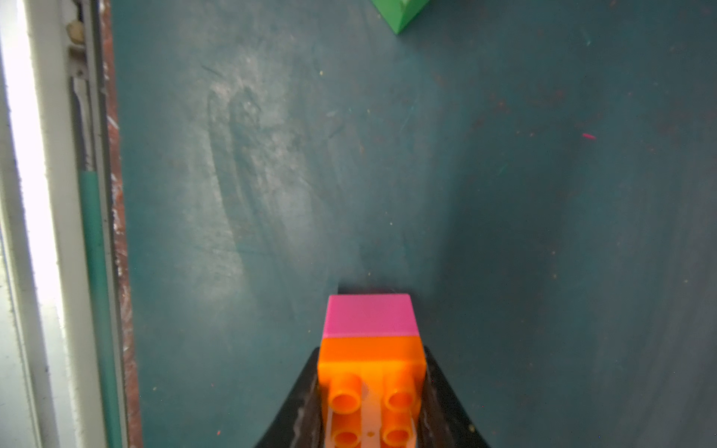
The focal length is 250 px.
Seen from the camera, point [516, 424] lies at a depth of 12 cm.
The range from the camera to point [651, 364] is 12 cm.
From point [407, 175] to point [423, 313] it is 6 cm.
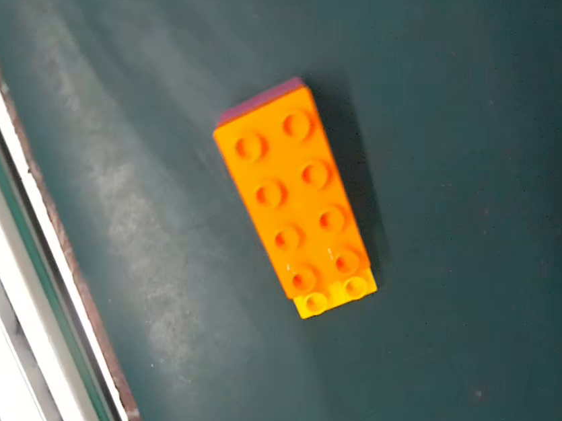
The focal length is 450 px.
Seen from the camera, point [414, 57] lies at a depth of 18 cm.
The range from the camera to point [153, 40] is 17 cm.
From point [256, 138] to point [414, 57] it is 7 cm.
